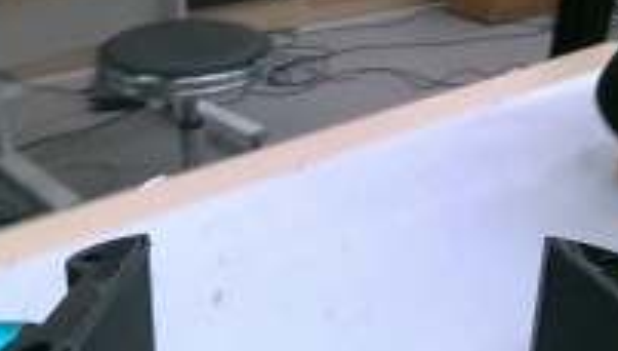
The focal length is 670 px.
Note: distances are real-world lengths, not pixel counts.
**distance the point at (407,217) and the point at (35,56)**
~158.7 cm

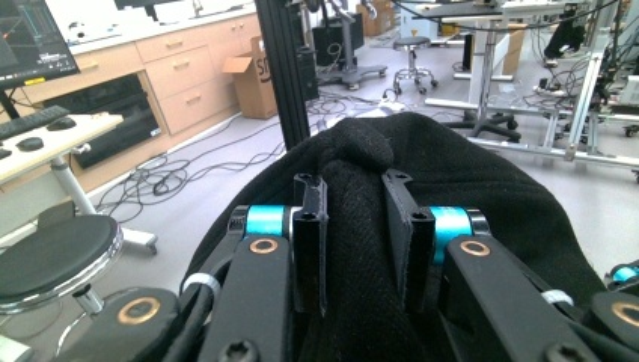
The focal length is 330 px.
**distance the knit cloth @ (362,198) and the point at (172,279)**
~145.2 cm

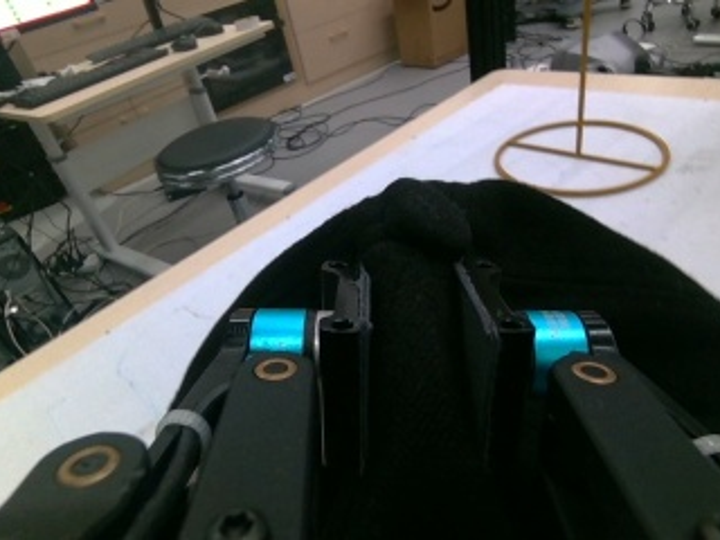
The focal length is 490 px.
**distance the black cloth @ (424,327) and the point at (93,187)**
~187.0 cm

